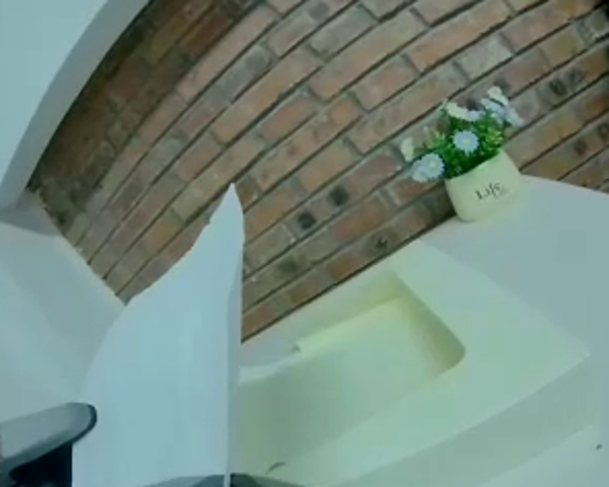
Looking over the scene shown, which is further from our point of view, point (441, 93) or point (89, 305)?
point (89, 305)

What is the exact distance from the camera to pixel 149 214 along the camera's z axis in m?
0.650

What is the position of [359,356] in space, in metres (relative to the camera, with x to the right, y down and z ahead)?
(0.073, 0.139, 0.381)

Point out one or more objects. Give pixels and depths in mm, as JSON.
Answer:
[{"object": "pale yellow tray", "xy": [391, 368], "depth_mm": 326}]

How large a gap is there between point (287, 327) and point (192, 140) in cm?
42.7

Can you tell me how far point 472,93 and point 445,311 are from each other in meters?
0.472

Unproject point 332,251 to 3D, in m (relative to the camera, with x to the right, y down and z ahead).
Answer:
(0.055, 0.016, 0.637)

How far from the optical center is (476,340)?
0.203 meters

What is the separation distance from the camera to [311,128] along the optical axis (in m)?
0.588

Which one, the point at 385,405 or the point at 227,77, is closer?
the point at 385,405

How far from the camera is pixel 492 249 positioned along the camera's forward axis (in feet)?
1.343

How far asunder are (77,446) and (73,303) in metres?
0.574

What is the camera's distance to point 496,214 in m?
0.483

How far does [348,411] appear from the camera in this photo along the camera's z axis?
0.299 m

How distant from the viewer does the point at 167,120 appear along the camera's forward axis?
600 millimetres

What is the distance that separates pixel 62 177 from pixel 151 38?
391 mm

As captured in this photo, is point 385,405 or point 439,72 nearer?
point 385,405

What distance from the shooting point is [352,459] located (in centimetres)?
16.4
